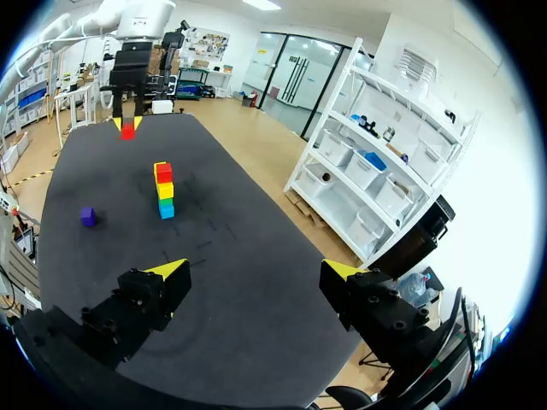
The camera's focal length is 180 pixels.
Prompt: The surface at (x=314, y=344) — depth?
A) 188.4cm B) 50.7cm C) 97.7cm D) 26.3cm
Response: D

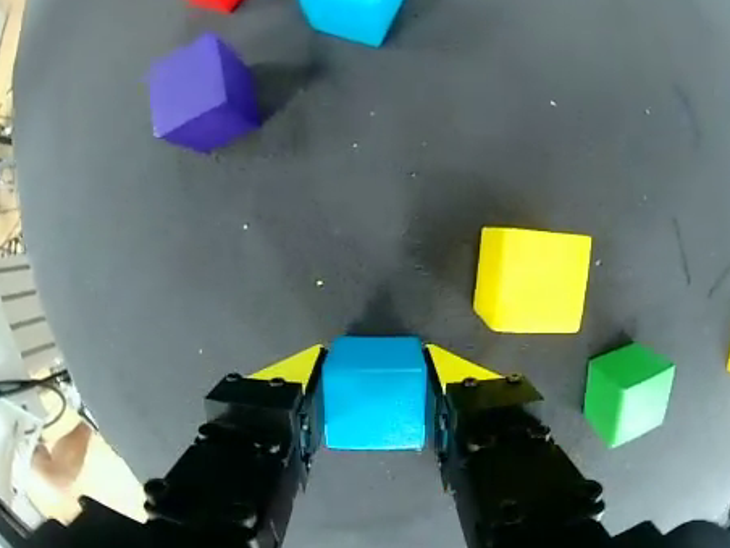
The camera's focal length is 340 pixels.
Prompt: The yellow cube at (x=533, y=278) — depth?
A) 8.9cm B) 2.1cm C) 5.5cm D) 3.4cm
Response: A

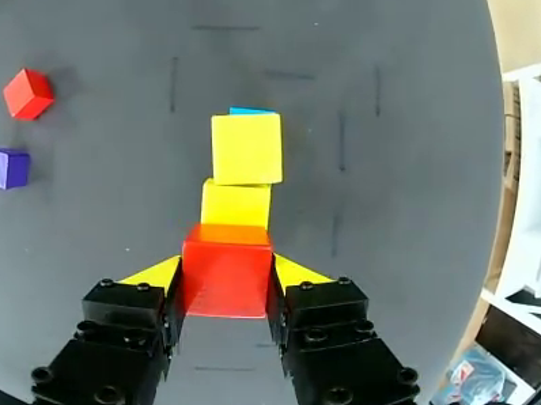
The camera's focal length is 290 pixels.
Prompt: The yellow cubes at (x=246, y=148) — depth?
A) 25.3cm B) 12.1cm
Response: B

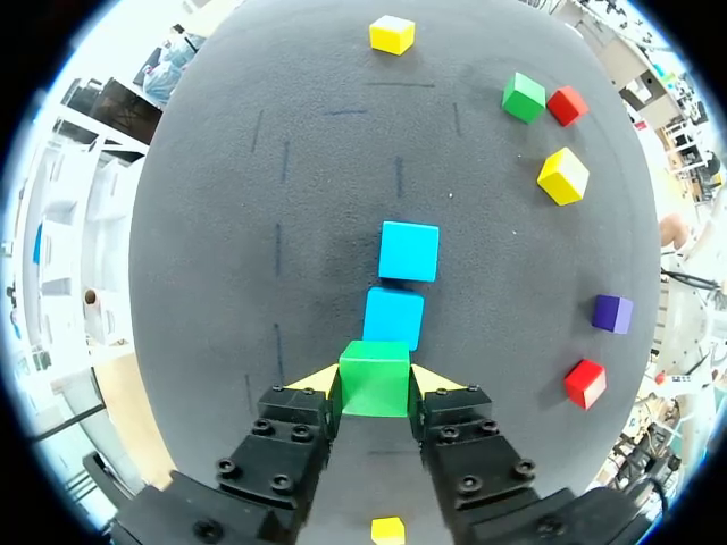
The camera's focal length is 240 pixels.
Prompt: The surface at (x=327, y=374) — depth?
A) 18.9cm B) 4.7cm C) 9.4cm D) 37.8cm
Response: C

